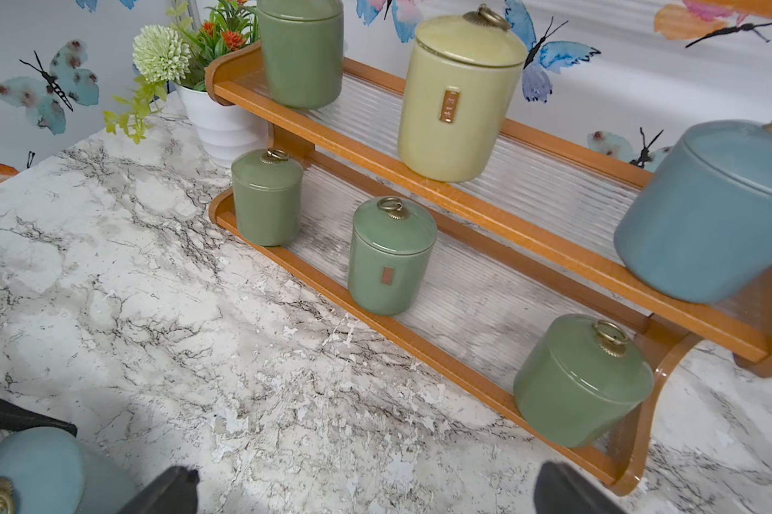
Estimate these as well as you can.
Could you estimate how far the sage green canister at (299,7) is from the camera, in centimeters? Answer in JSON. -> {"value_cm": 29.1}
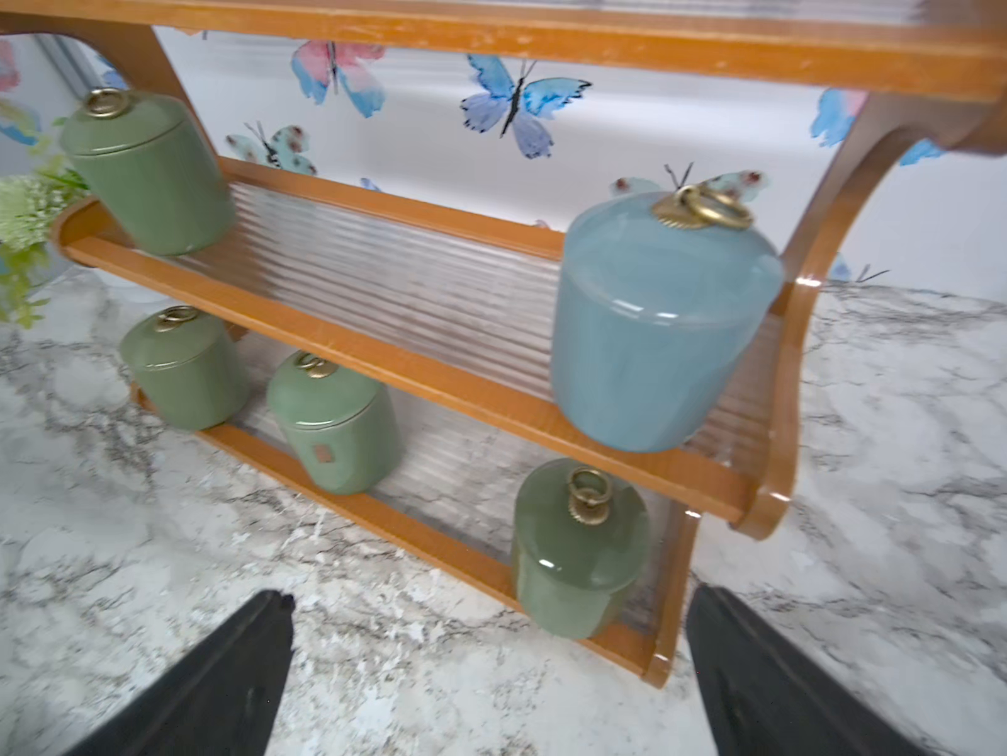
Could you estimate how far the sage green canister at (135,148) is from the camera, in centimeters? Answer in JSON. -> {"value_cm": 25.1}
